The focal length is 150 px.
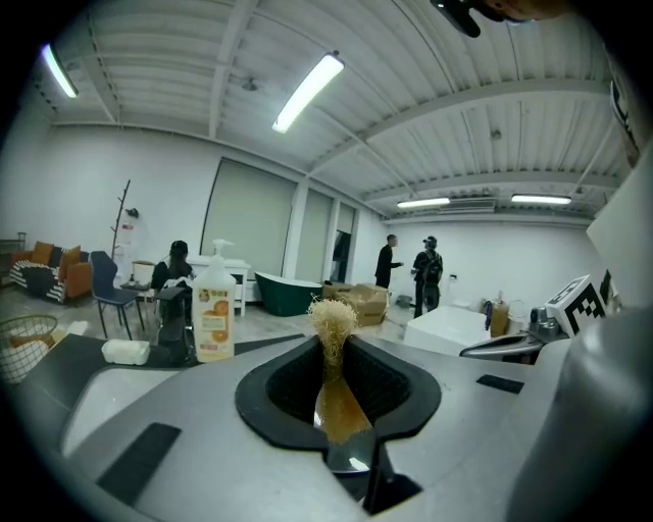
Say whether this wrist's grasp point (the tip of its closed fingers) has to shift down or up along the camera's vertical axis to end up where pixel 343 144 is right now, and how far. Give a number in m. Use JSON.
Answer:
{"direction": "up", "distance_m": 1.961}

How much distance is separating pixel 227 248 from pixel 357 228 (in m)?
3.211

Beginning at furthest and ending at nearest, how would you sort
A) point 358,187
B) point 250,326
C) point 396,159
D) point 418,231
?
1. point 418,231
2. point 358,187
3. point 396,159
4. point 250,326

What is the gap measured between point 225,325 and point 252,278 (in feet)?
9.061

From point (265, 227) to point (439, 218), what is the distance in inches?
164.13

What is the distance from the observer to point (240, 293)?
2060 millimetres

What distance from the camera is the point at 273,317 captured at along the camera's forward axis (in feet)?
7.663

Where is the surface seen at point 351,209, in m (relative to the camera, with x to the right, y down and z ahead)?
(0.557, -1.451, 4.233)

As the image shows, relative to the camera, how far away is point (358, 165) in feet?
8.829

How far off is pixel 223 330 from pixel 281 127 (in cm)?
224.2

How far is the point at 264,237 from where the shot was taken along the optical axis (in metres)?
2.832

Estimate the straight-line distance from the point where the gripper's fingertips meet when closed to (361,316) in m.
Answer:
2.512

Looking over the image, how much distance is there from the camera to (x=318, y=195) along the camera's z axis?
11.485ft

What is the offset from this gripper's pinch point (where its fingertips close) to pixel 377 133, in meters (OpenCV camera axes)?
(0.589, -1.746, 1.550)

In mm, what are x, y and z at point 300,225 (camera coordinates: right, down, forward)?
(-658, -736, 3176)

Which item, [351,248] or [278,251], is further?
[351,248]

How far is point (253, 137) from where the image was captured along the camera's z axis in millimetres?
2078

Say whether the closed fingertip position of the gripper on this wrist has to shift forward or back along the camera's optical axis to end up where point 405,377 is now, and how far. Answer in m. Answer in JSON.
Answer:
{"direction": "back", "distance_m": 0.058}

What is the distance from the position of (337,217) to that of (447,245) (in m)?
3.052

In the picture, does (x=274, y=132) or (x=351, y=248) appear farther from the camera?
(x=351, y=248)

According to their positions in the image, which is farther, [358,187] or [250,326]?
[358,187]

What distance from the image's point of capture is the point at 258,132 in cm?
196.3

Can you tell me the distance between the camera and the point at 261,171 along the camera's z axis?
264.6cm

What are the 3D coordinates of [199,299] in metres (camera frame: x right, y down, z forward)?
(-0.284, 0.083, 0.268)

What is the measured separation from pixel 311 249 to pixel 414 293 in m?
3.176

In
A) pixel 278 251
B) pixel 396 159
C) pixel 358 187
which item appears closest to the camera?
pixel 396 159

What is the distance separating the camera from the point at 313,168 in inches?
111.61
